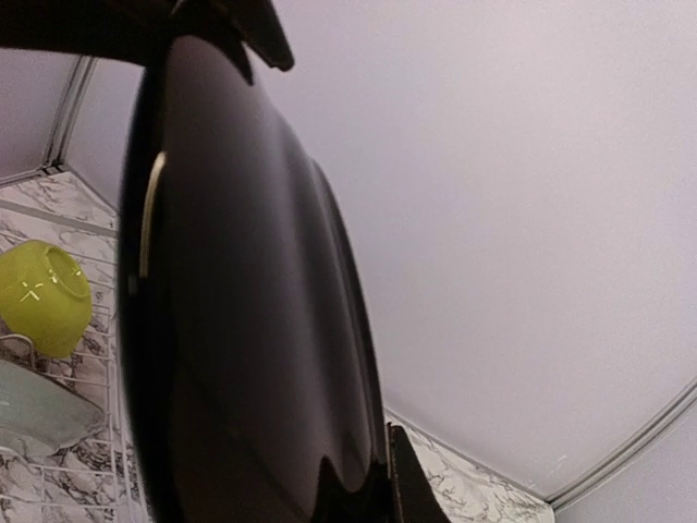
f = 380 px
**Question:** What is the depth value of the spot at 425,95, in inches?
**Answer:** About 16.3 in.

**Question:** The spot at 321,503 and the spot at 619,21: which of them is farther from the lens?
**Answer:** The spot at 619,21.

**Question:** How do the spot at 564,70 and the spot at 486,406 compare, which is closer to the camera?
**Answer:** The spot at 564,70.

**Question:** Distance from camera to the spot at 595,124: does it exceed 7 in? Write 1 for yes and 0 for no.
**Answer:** 1

